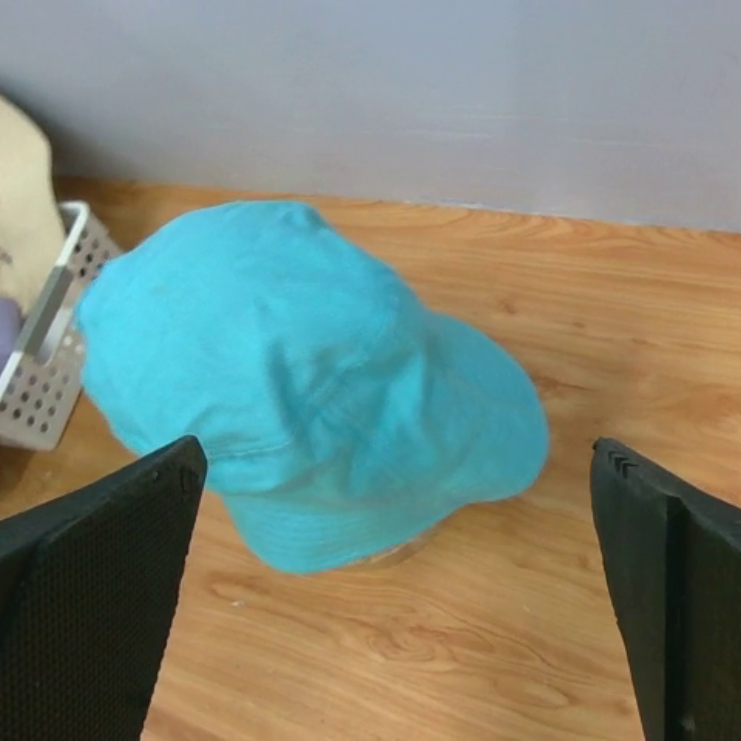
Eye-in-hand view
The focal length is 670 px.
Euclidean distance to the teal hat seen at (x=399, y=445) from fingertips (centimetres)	15.2
